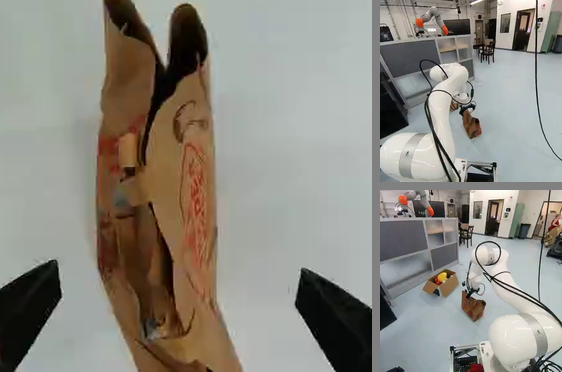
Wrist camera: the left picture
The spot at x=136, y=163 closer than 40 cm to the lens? yes
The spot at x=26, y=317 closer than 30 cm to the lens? yes
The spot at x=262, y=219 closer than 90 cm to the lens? yes
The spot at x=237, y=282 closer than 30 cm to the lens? no
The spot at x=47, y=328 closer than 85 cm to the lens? yes
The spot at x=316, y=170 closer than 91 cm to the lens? yes
